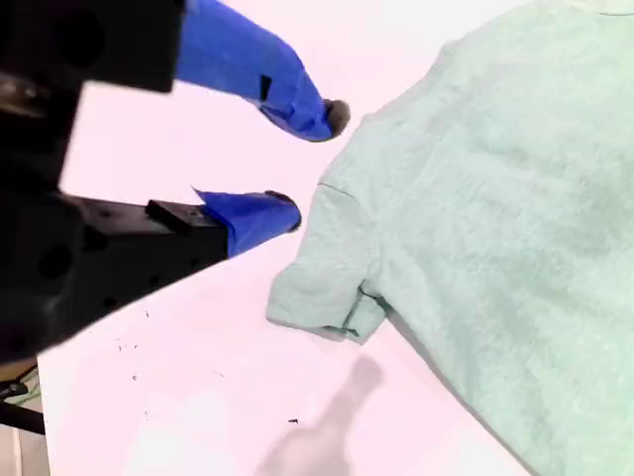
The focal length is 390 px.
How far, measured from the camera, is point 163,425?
0.233 meters

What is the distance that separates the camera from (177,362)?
25.0 centimetres

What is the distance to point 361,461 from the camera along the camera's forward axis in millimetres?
159

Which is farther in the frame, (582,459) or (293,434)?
(293,434)

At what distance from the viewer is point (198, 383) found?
231 mm

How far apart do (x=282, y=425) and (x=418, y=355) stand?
75 millimetres

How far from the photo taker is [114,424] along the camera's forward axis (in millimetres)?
260

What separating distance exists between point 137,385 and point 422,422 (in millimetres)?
200

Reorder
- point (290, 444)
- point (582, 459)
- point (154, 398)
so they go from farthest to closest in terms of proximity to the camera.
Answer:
1. point (154, 398)
2. point (290, 444)
3. point (582, 459)

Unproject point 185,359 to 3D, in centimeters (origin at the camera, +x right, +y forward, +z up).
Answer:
(-8.5, 24.6, -7.4)

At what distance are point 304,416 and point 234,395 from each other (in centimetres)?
4.9

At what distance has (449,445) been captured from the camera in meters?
0.143

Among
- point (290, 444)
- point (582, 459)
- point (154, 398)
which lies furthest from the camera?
point (154, 398)

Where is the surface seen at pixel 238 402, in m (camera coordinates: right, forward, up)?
(-0.044, 0.209, -0.085)

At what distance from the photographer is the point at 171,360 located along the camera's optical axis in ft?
0.833

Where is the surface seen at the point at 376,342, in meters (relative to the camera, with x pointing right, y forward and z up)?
(0.026, 0.177, -0.045)

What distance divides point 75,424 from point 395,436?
0.832 feet

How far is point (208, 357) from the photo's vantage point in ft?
0.772

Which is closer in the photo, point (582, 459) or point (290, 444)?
point (582, 459)

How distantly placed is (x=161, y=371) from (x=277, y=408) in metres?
0.104

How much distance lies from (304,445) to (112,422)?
0.529 feet

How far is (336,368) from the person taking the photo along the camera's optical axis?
0.184 m
